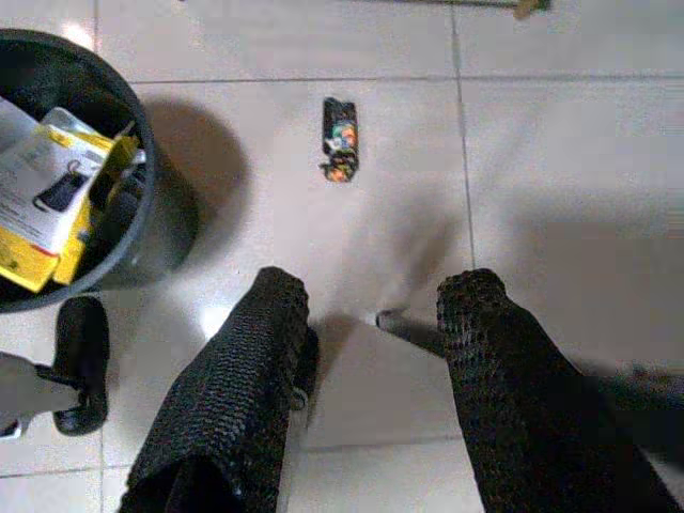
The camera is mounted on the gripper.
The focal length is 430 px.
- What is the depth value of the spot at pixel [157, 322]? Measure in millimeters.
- 625 mm
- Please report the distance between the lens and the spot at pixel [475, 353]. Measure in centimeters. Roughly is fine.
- 8 cm
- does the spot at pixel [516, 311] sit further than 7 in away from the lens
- no
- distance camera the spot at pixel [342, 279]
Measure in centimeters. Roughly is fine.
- 64 cm
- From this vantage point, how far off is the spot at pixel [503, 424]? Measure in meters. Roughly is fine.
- 0.07 m
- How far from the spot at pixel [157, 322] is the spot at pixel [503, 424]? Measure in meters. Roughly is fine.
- 0.64 m
